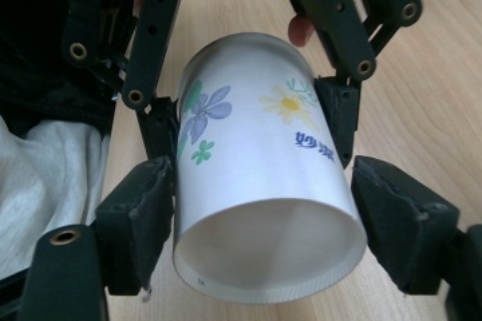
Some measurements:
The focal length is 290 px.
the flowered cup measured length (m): 0.085
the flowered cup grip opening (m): 0.043
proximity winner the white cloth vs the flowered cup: flowered cup
